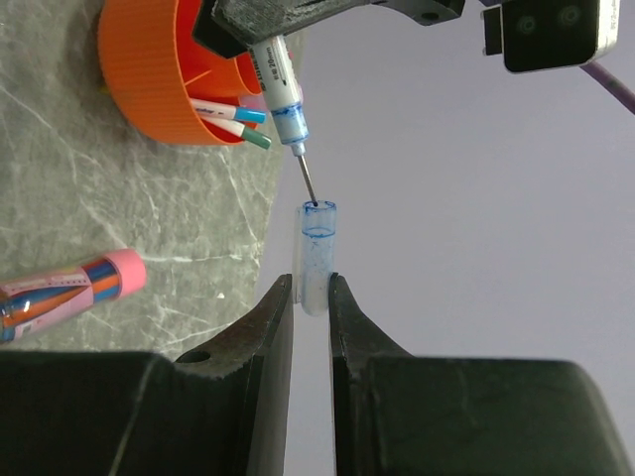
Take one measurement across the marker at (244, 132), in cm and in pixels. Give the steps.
Physical span ≈ 6.4 cm
Endpoints: (210, 115), (270, 145)
Span in the image = √((270 - 210)² + (145 - 115)²) = 67 px
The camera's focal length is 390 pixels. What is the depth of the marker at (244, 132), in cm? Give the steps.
Distance from the camera = focal length × physical span / span in the image = 390 × 6.4 / 67 = 37.3 cm
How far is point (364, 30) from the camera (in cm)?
67.5
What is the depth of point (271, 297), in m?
0.118
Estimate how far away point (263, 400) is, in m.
0.074
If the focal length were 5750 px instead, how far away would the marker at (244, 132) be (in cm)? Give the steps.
Distance from the camera = focal length × physical span / span in the image = 5750 × 6.4 / 67 = 549.3 cm
